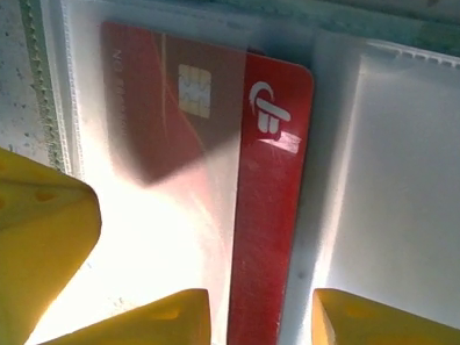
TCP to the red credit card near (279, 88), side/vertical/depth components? 0.1 in right, 1.7 in up, 0.6 in forward.
